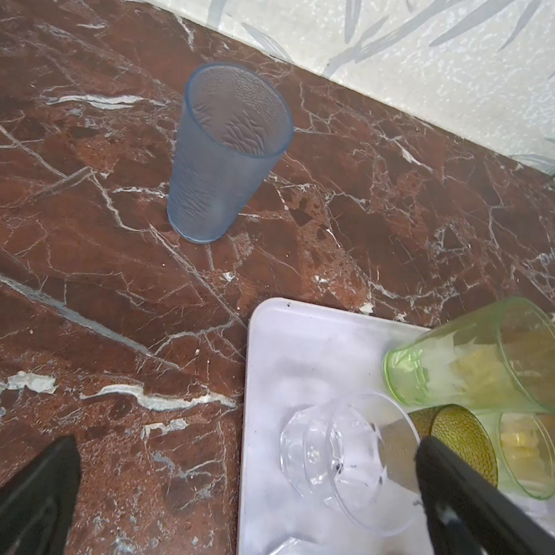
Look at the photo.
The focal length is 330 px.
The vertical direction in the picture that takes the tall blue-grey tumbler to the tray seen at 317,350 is down.
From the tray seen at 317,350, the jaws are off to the left as seen in the photo.
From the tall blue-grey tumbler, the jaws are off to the right as seen in the photo.
